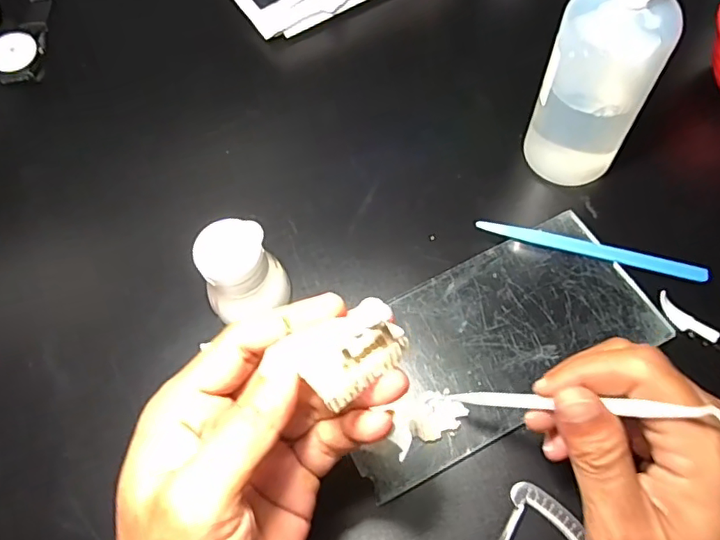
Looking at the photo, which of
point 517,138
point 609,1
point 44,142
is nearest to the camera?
point 609,1

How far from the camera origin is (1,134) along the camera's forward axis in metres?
0.436

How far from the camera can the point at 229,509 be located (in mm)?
183

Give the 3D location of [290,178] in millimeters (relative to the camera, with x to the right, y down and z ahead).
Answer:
(-51, -66, 400)

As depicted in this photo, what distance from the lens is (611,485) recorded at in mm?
218

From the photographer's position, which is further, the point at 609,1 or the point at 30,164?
the point at 30,164

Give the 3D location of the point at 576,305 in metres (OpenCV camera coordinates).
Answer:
(0.133, 0.022, 0.340)

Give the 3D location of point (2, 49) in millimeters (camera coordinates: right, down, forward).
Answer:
(-277, -171, 429)

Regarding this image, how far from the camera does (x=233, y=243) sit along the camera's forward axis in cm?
30.4

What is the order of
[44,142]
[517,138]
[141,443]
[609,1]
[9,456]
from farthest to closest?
[44,142] → [517,138] → [9,456] → [609,1] → [141,443]

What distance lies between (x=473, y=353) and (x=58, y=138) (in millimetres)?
363

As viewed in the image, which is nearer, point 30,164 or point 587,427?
point 587,427

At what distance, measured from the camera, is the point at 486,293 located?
1.137 ft

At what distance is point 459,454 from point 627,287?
146 mm

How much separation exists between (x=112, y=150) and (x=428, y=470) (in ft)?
1.098

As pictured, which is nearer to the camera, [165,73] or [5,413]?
[5,413]

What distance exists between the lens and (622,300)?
1.109 feet

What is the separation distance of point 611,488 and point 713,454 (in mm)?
39

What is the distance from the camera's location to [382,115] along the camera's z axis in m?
0.425

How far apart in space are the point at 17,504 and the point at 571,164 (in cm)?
39.6

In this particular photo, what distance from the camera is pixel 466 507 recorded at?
0.972 feet

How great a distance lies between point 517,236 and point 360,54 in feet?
0.708

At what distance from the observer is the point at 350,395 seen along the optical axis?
0.196 meters
